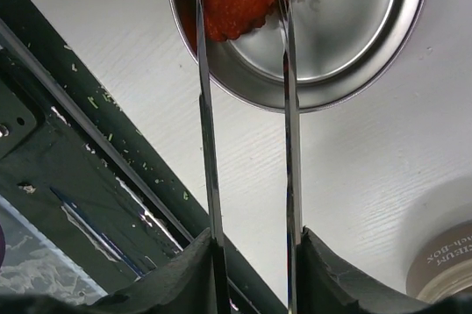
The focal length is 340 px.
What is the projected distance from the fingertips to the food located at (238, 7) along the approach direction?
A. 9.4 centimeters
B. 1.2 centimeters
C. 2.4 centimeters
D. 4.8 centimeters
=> A
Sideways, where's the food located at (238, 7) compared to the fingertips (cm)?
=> Left: 1.0 centimeters.
